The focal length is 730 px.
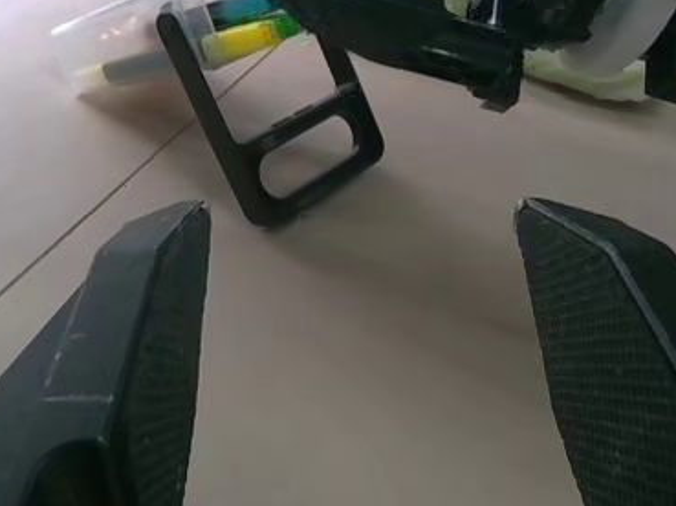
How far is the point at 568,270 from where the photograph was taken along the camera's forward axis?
9.0cm

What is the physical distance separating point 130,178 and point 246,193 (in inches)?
2.25

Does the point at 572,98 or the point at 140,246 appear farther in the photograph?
the point at 572,98

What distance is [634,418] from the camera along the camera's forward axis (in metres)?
0.073

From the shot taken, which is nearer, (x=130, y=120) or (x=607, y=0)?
(x=607, y=0)

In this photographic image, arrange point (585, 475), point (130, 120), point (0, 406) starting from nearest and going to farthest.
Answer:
point (0, 406) → point (585, 475) → point (130, 120)

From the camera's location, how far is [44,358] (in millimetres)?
67

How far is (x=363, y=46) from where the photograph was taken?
0.706ft

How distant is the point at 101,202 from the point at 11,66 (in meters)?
0.128

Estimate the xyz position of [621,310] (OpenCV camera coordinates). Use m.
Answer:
(0.029, 0.006, 0.075)

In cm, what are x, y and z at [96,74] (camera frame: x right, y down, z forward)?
(-11.9, -8.8, 34.5)

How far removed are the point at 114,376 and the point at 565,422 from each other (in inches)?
2.18

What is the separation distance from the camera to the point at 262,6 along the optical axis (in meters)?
0.261

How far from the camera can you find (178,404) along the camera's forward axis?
78mm

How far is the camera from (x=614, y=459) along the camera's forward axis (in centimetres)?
7.7

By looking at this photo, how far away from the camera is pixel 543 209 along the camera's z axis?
10.1cm

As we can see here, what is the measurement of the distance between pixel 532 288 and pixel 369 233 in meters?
0.197

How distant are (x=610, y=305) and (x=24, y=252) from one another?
0.244 m

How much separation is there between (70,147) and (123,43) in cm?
5.5

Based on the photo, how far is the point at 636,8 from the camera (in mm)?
205

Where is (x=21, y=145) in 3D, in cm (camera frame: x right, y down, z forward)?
(-14.4, -4.8, 31.8)

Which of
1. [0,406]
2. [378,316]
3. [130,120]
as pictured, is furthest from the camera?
[130,120]

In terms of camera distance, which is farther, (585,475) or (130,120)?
(130,120)
